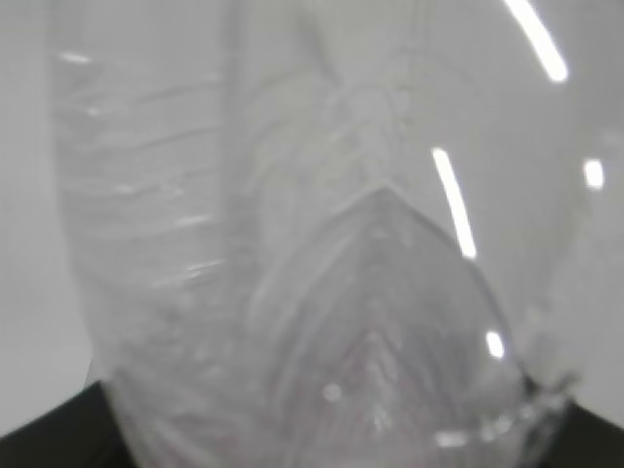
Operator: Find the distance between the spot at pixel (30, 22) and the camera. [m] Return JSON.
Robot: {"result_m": 0.360}
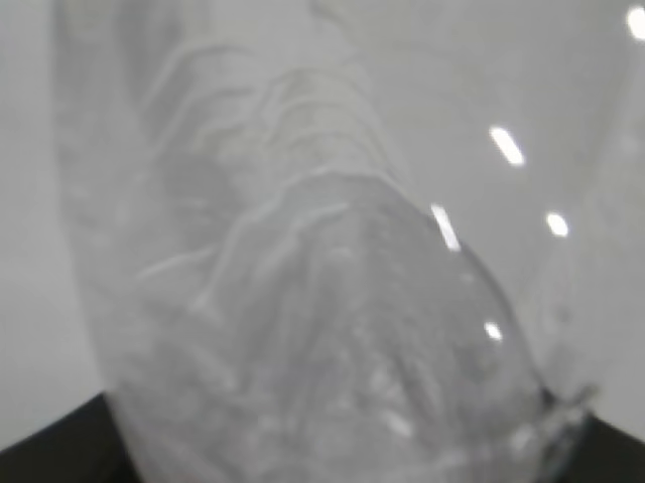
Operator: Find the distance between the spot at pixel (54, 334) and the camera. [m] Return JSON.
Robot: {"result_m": 0.370}
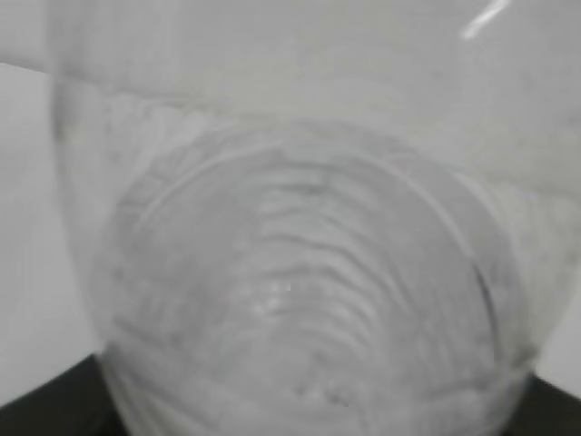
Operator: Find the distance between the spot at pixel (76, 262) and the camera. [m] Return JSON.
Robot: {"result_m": 0.336}
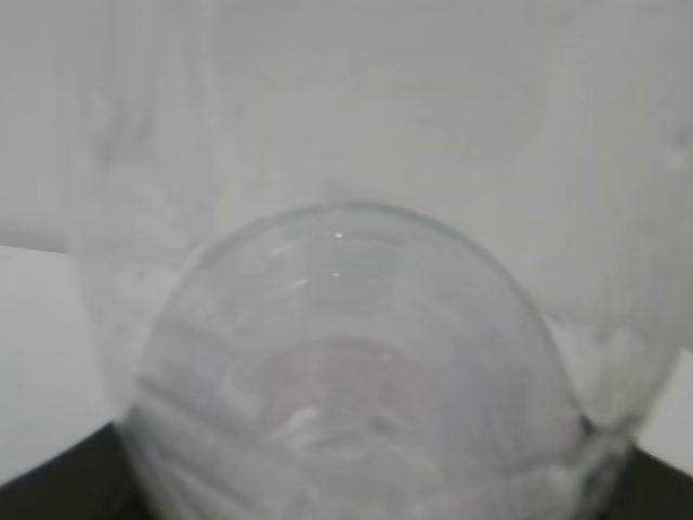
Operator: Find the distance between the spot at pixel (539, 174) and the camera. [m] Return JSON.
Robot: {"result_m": 0.342}
